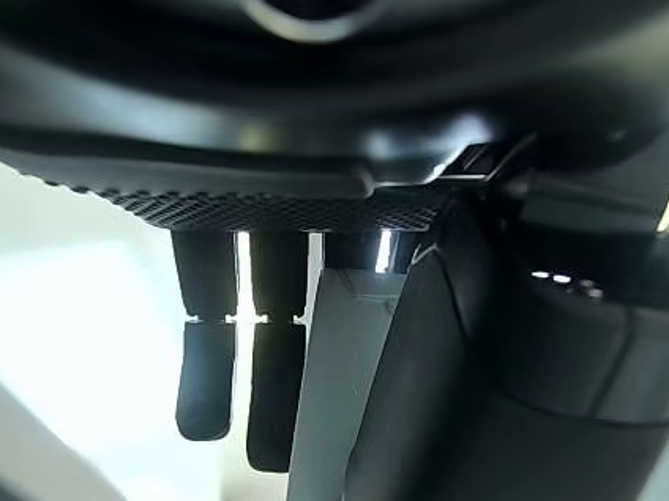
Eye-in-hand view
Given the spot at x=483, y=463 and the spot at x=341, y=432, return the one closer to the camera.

the spot at x=483, y=463

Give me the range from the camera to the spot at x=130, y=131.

5.7cm

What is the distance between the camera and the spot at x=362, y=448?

7.8cm

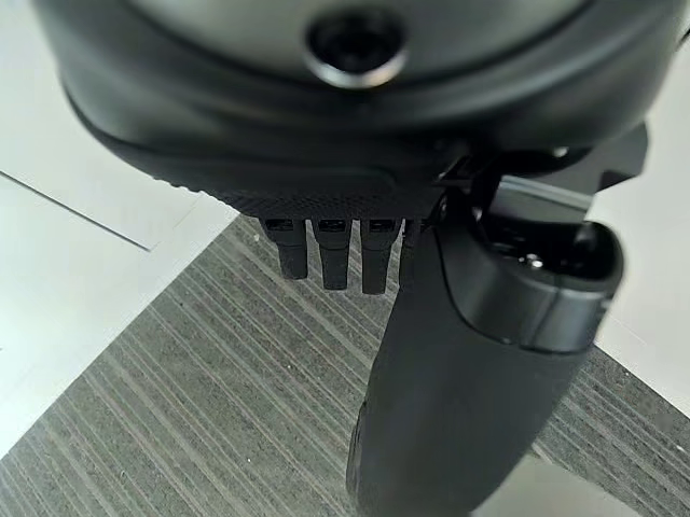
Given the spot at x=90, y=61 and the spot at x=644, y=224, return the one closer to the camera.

the spot at x=90, y=61

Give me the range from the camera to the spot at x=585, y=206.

6.0cm

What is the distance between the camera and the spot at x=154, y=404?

58.4cm

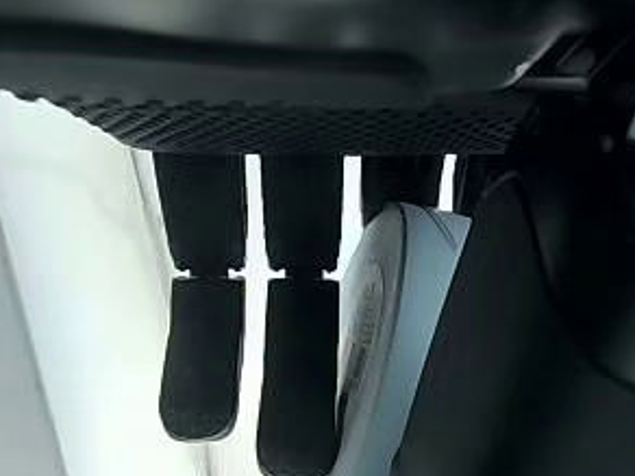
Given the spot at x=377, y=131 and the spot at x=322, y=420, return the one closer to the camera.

the spot at x=377, y=131

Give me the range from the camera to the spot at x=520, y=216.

6.1cm

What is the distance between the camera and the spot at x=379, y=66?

6.1cm

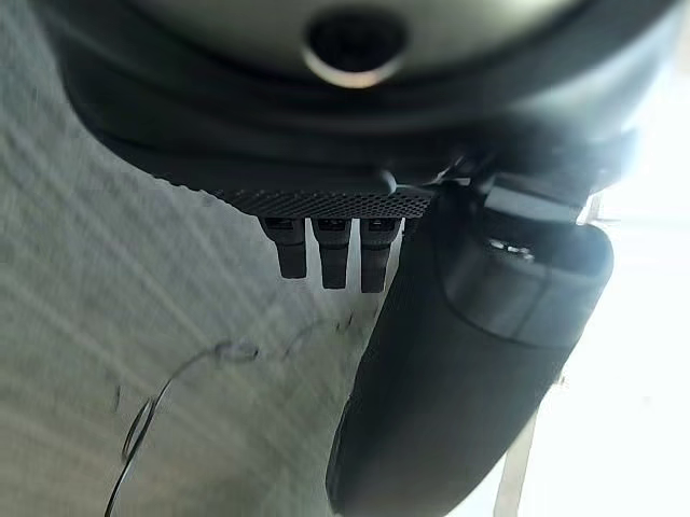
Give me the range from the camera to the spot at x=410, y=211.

8.9cm

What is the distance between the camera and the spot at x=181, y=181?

6.4cm

